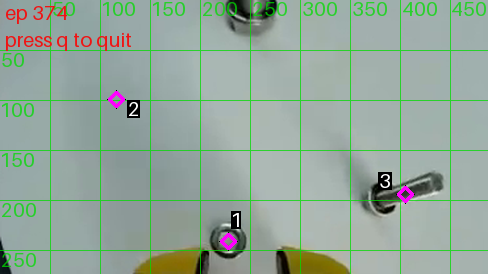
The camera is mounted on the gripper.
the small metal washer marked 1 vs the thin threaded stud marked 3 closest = thin threaded stud
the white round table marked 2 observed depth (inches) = 7
